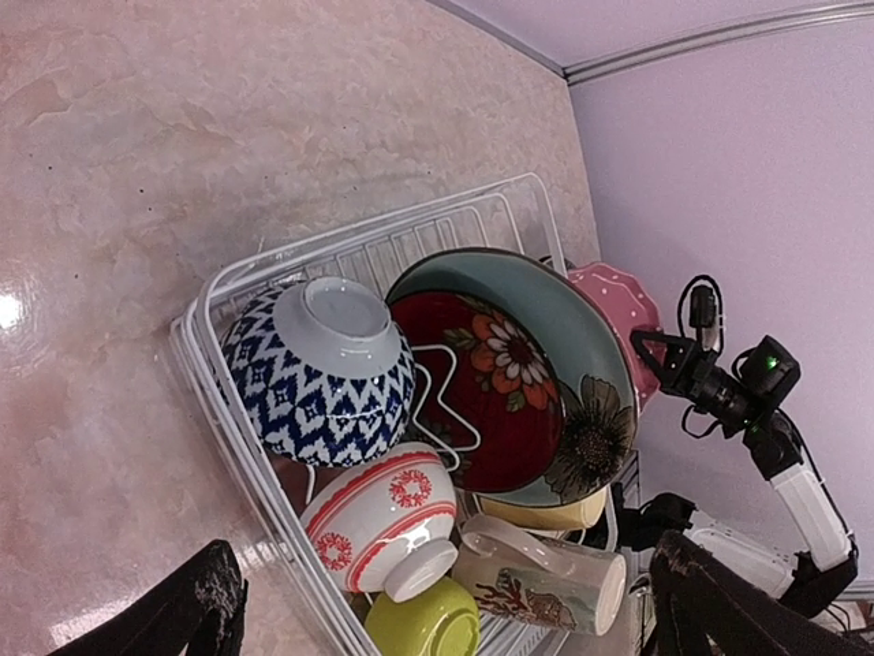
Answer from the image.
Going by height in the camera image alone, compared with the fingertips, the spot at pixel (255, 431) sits higher.
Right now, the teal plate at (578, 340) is 7 in from the gripper tips.
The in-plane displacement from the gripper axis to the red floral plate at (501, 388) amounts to 2 in right and 3 in down.
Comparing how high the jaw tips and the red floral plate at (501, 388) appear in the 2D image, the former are lower.
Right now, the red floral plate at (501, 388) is 8 in from the gripper tips.
